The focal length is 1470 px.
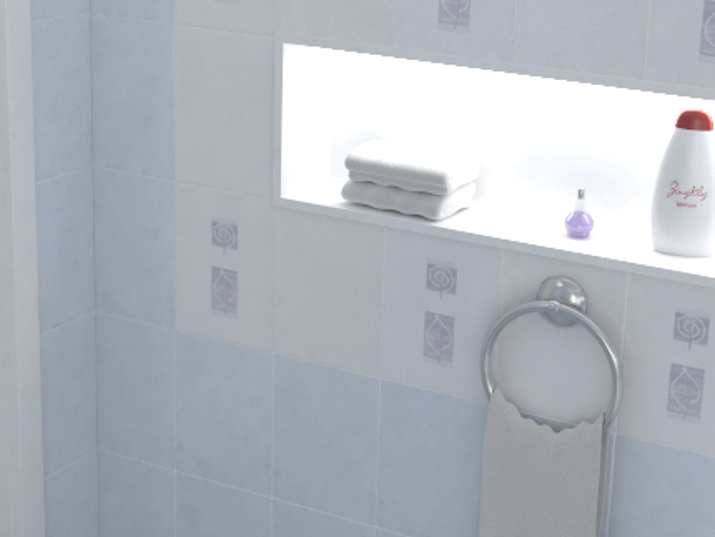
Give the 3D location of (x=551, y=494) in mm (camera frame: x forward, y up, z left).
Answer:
(2801, -428, -368)

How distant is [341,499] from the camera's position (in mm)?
3137

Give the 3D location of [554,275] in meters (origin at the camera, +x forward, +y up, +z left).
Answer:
(2.75, -0.01, -0.37)

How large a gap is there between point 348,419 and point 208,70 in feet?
2.53

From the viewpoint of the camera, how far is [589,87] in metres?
2.82

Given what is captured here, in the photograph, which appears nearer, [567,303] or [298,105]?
[567,303]

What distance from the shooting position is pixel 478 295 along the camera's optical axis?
9.33 ft

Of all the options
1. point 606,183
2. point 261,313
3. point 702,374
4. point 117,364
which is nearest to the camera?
point 702,374

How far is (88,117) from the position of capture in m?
3.19

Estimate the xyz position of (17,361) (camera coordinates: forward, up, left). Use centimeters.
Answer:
(312, -19, 70)

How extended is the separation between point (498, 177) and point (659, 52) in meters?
0.53

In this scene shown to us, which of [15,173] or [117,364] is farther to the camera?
[117,364]

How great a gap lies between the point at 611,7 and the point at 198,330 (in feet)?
3.87

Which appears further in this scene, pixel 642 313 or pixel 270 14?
pixel 270 14

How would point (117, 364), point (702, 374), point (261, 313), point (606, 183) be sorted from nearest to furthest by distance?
1. point (702, 374)
2. point (606, 183)
3. point (261, 313)
4. point (117, 364)

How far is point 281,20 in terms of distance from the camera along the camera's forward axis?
114 inches

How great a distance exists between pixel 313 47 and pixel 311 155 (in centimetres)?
23

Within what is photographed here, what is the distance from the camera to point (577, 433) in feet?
9.01

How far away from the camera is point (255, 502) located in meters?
3.25

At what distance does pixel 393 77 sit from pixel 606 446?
2.85ft

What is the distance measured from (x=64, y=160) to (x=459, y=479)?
106cm

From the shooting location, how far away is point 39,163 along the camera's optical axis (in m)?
3.08

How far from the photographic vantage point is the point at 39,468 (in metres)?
3.24
